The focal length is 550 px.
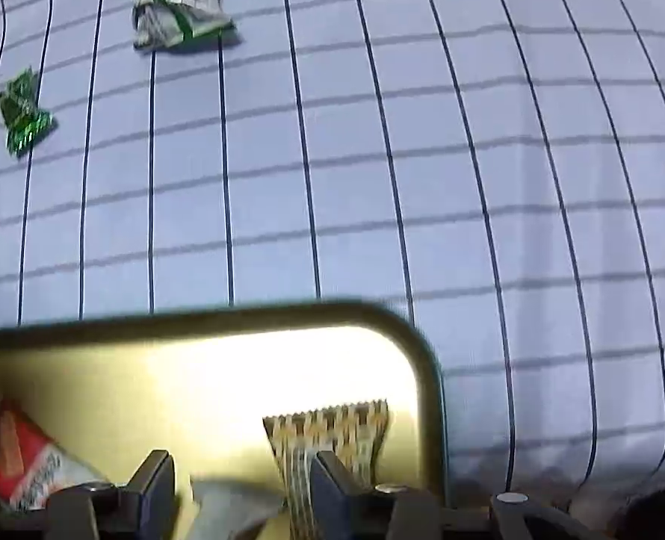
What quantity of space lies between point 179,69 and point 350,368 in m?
0.194

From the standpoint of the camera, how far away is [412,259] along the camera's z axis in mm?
257

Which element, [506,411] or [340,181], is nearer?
[506,411]

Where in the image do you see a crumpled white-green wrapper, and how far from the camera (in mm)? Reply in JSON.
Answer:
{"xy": [181, 6], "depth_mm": 278}

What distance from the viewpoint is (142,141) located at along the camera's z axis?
0.952 ft

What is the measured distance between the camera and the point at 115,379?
0.810 ft

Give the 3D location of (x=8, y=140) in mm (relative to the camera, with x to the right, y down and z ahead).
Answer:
(-192, -84, 292)

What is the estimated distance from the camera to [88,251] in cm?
27.8

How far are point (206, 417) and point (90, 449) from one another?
0.204 ft

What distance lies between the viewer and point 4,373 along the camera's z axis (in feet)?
0.820

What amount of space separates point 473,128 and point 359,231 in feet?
0.261

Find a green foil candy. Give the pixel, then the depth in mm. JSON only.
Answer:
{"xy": [22, 113], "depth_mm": 291}

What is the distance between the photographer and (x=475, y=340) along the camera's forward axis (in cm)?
24.4

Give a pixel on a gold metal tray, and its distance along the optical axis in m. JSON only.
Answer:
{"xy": [424, 360], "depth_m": 0.222}

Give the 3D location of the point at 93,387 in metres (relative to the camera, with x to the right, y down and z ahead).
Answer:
(-0.114, 0.056, 0.246)

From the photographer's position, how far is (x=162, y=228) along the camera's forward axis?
275mm

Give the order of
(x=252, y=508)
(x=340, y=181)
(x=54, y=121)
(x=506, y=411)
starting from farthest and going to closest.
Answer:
(x=54, y=121)
(x=340, y=181)
(x=506, y=411)
(x=252, y=508)

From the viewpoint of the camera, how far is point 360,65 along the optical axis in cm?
28.7

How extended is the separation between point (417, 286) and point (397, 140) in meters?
0.075

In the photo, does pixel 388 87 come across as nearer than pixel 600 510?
Yes
